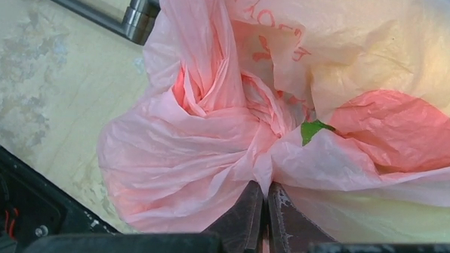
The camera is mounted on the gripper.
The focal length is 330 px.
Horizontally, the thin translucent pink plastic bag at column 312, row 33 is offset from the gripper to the right.
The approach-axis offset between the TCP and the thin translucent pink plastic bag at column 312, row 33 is thirty-two millimetres.
